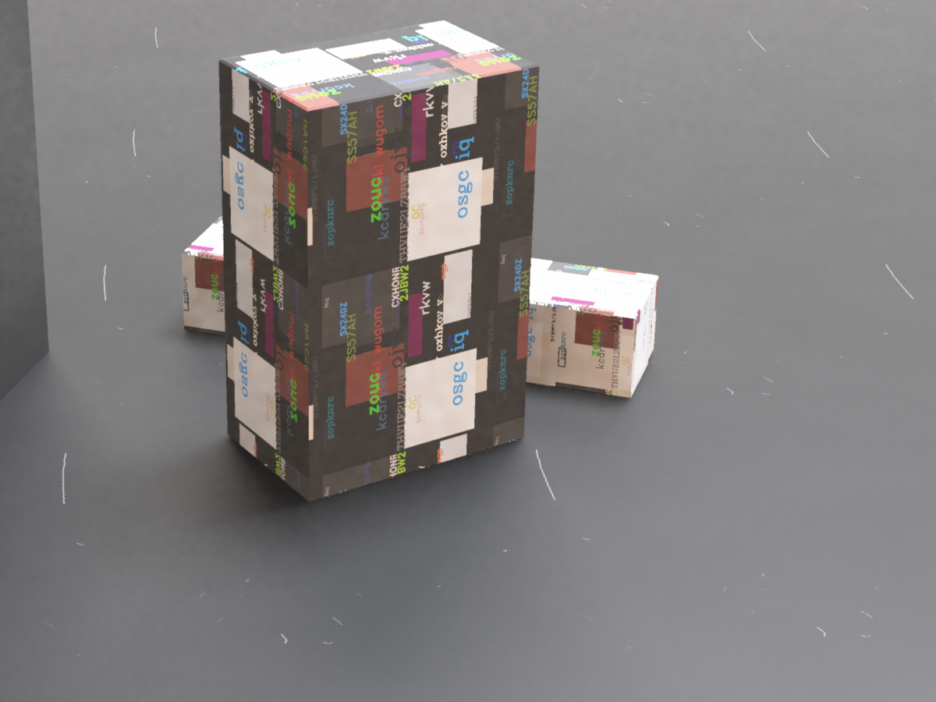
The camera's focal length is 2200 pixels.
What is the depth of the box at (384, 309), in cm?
85.8
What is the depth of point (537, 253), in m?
1.078
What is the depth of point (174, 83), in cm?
129.4
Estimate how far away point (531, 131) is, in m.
0.843
